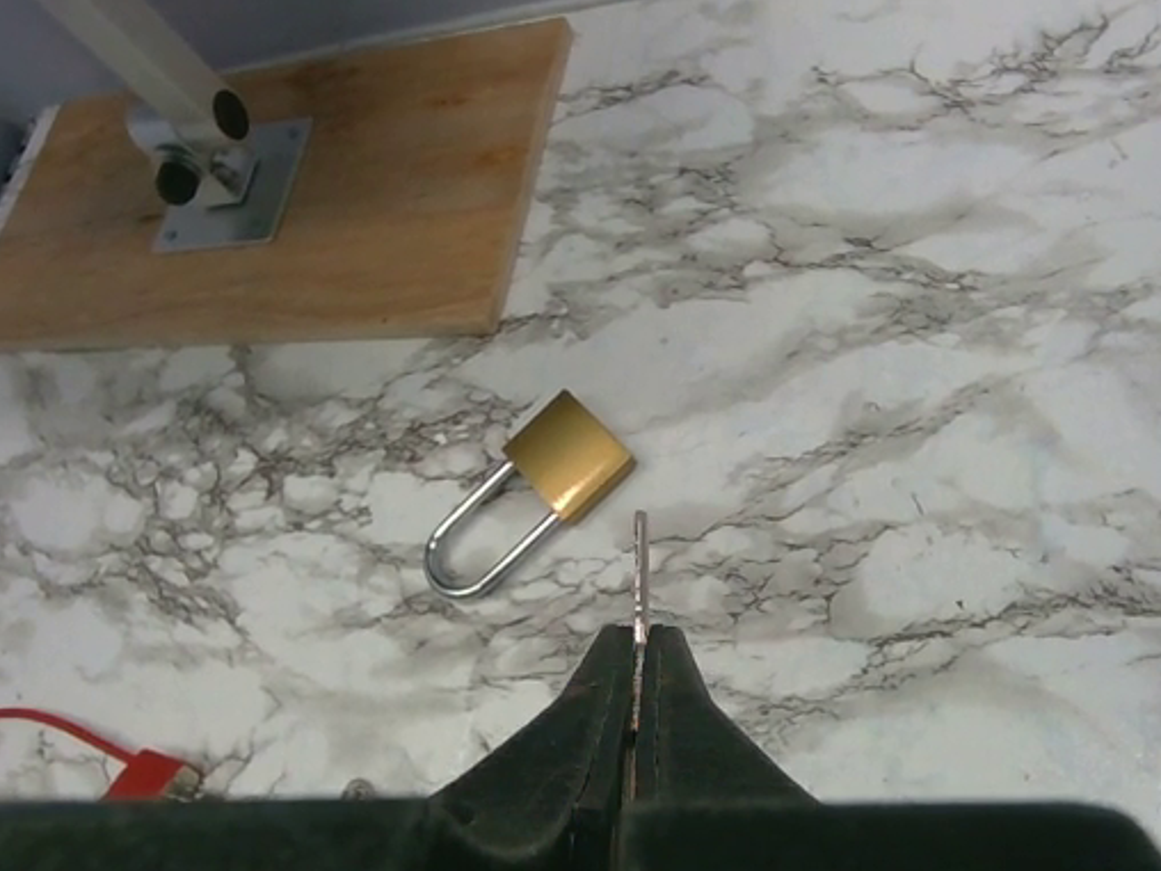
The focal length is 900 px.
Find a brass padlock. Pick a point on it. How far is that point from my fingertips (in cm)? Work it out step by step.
Where the fingertips would meet: pixel (645, 649), depth ≈ 14.9 cm
Brass padlock: pixel (567, 456), depth ≈ 43.4 cm
Forward = object depth - fingertip depth = 43.4 - 14.9 = 28.5 cm
Right of the fingertips ≈ -4.9 cm
Down from the fingertips ≈ -5.6 cm
Straight-line distance = √(forward² + right² + down²) = √(28.5² + (-4.9)² + (-5.6)²) = 29.5 cm
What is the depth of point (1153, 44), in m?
0.437
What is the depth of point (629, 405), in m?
0.452
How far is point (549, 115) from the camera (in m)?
0.541
